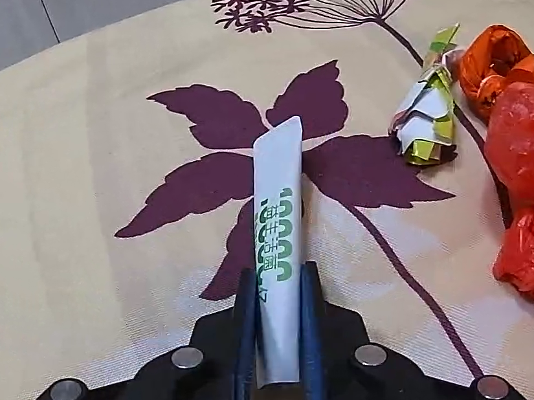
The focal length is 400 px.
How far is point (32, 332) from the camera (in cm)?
11.9
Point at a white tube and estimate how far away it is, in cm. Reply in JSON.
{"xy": [277, 152], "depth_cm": 14.5}
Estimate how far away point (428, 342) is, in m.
0.110
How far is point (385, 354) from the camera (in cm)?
7.8
